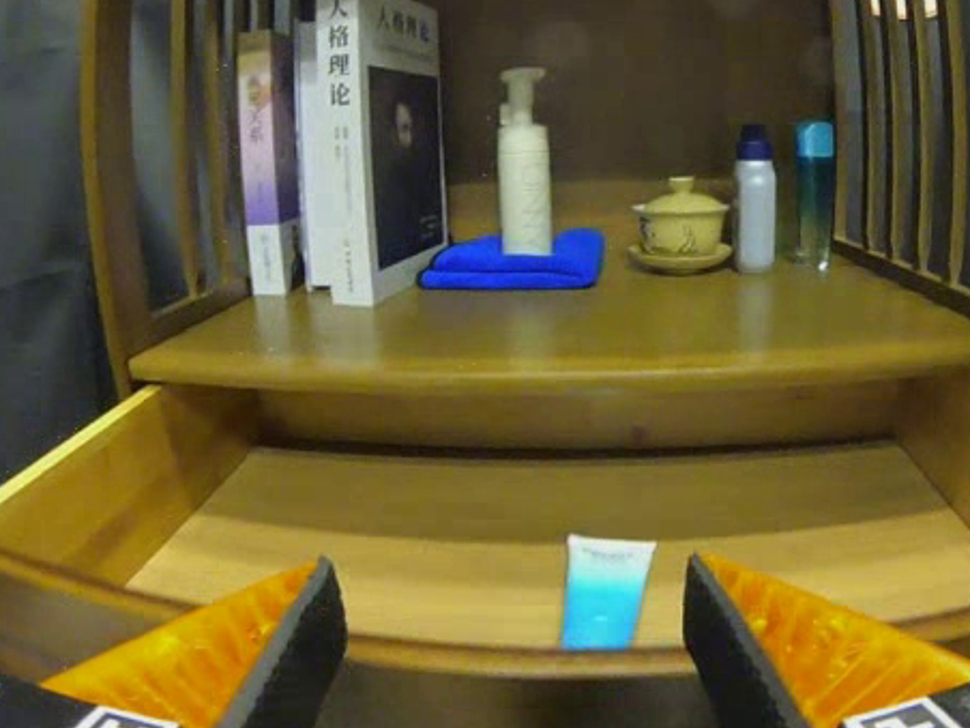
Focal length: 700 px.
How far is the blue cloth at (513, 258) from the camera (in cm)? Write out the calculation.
Physical span ≈ 13.0 cm
Edge pixels: (434, 258), (599, 258)
Apparent span = 599 - 434 = 165 px
Distance from the camera = focal length * physical span / apparent span = 700 * 13.0 / 165 = 55.2 cm
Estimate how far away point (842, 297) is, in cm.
46.1
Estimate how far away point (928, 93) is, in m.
0.428
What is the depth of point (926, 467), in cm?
38.7
